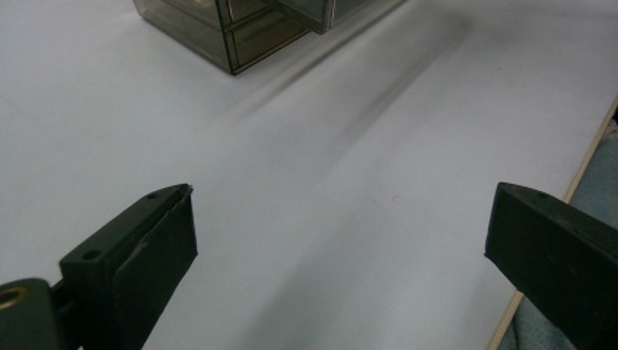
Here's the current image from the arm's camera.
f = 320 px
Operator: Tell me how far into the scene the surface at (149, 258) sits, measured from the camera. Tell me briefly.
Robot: Around 7 centimeters.
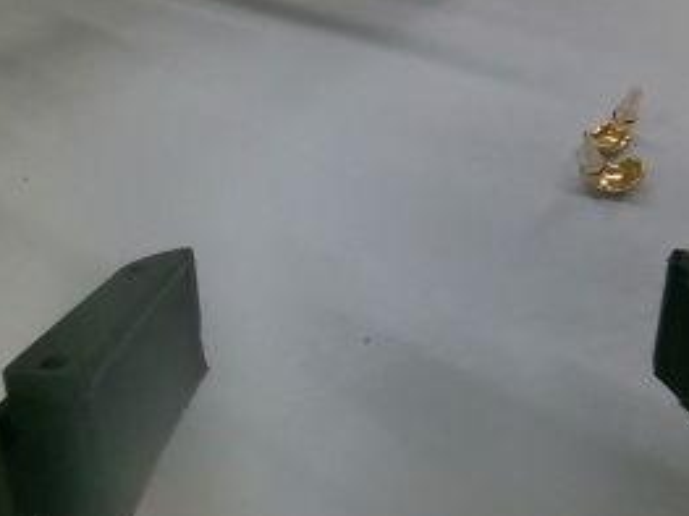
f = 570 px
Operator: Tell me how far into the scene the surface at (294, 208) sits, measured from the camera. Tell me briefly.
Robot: Around 16 centimeters.
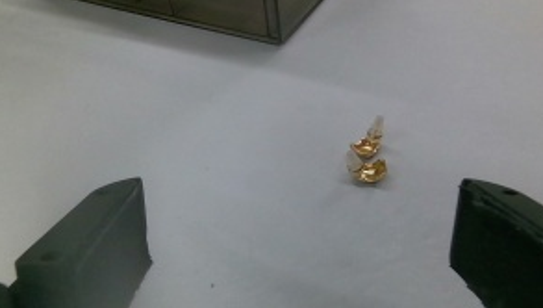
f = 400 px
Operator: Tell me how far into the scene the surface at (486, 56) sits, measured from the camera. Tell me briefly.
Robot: Around 20 centimeters.
